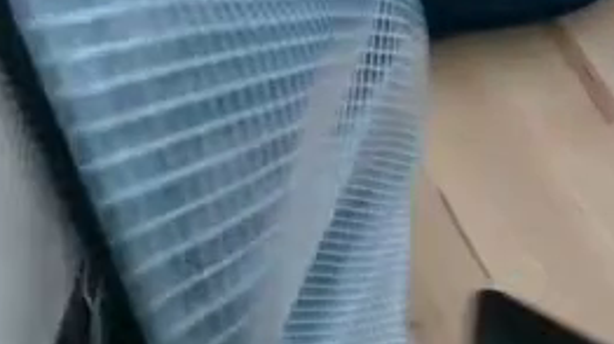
Compute the depth difference, the point at (512,242) minus the point at (228,78). Measure in millimeters.
218 mm
Tell me the distance between the point at (167,85) and the point at (453,148). Measure in millimeters.
255 mm
For this image, determine the depth of the point at (537,216). Measure in millimeters.
317 mm
Quick one: depth of the point at (167,85)? Measure in millimeters.
86 mm
i need the depth for the point at (432,211)
Measure in millimeters.
317 mm
